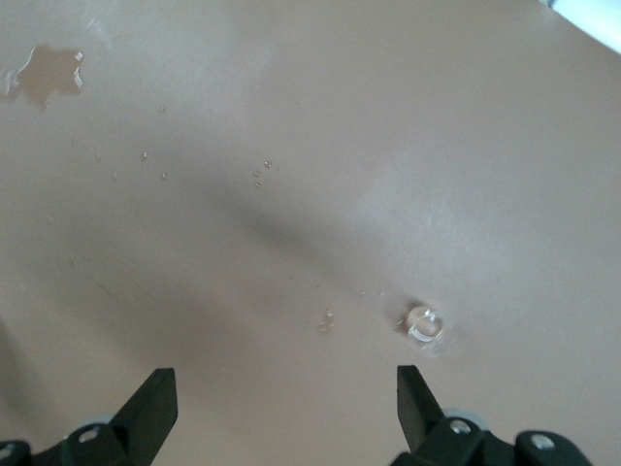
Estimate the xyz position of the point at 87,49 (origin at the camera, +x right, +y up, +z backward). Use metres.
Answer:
(-0.327, 0.269, -0.540)

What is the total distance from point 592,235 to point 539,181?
0.293ft

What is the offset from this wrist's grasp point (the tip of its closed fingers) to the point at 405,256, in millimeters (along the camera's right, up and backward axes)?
(129, 31, -318)

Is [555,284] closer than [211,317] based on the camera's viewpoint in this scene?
Yes

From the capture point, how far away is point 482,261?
1.534 feet

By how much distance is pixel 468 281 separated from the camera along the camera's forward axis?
471 millimetres

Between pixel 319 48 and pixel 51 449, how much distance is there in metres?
0.496

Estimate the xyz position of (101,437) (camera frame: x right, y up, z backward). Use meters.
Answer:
(-0.058, -0.055, -0.102)

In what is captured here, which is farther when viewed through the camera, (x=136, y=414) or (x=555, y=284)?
(x=555, y=284)

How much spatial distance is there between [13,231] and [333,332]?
51.2cm

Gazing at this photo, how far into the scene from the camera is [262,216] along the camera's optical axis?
50.9 centimetres

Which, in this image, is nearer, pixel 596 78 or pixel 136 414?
pixel 136 414

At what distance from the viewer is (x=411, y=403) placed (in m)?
0.126

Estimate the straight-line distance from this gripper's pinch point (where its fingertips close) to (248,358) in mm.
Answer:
382

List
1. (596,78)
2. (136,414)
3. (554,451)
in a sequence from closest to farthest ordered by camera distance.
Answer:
(554,451)
(136,414)
(596,78)

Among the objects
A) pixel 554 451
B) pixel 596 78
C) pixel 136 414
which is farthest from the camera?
pixel 596 78

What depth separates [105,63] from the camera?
0.536m

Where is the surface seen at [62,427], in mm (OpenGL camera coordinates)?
(-384, -297, -571)

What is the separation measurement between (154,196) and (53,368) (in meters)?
0.313

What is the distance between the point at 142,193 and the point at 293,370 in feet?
1.077

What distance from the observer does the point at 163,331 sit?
0.540 meters

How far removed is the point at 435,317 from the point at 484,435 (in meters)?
0.396

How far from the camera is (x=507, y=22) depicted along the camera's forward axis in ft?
1.482

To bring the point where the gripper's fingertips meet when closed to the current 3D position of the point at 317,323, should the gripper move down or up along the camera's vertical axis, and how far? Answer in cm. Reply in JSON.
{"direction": "down", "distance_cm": 6.0}

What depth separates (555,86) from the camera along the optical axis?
17.58 inches

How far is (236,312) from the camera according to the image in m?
0.521

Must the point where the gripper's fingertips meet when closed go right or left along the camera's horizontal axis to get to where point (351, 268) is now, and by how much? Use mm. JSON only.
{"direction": "right", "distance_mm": 62}
